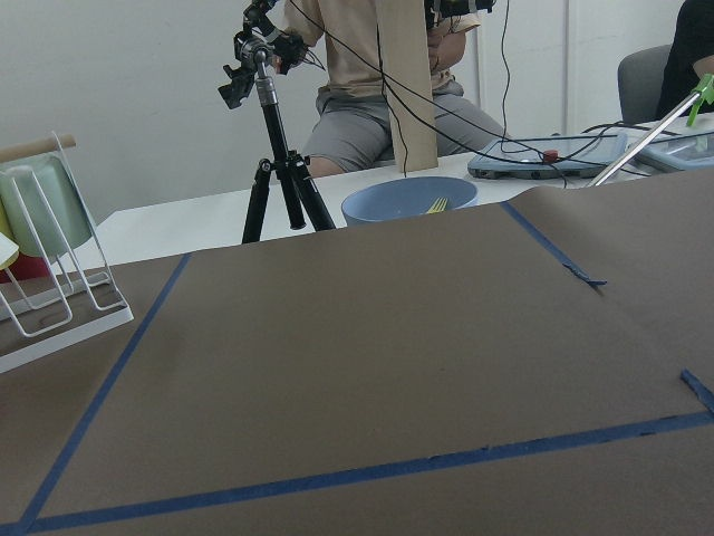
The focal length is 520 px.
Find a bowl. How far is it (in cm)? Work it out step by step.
Location: (403, 198)
Edge pixels: (341, 208), (474, 186)
Size in the image = √((474 - 341)² + (208 - 186)²) = 135 px
Real size ≈ 19.6 cm
Depth = focal length · real size / size in the image = 520 · 19.6 / 135 = 75.5 cm
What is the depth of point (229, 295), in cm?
52.6
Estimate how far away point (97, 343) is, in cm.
47.8
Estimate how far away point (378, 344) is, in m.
0.41
